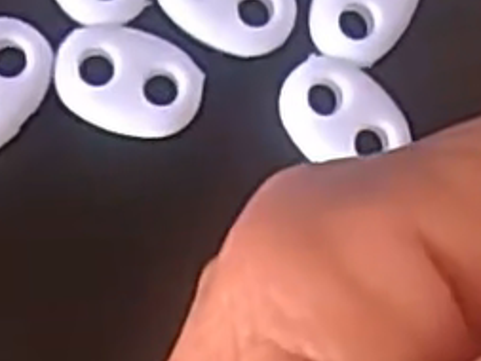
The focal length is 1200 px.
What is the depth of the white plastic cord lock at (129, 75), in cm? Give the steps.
Opposite edges: (53, 82), (204, 82)
Real span: about 2.3 cm
Span in the image = 204 - 53 = 151 px
Distance = focal length * real span / span in the image = 1200 * 2.3 / 151 = 18.3 cm
